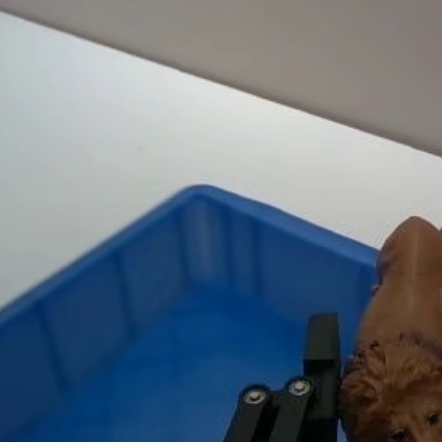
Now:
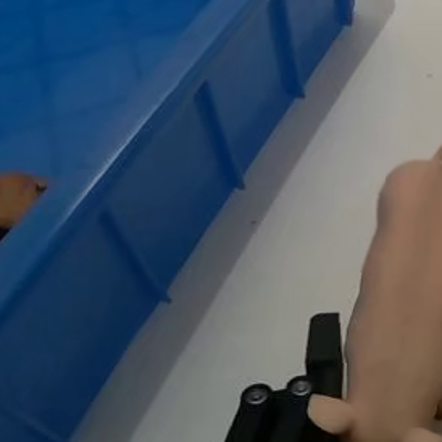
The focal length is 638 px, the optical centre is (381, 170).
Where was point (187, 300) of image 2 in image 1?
out of view
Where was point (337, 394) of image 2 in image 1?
on the gripper
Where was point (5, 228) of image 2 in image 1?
out of view
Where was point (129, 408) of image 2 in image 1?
out of view
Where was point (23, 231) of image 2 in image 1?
out of view
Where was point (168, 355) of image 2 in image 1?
out of view
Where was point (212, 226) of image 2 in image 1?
out of view
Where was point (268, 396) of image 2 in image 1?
on the gripper
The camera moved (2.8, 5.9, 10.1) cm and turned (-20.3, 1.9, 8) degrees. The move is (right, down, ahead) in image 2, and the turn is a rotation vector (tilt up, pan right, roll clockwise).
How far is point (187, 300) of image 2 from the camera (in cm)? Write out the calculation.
Same point in image 1: out of view, so can't triangulate
Depth by eye ≈ 20.0 cm
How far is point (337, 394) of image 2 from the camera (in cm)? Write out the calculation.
Same point in image 1: it moves with the camera, so can't triangulate
Depth by eye ≈ 15.1 cm
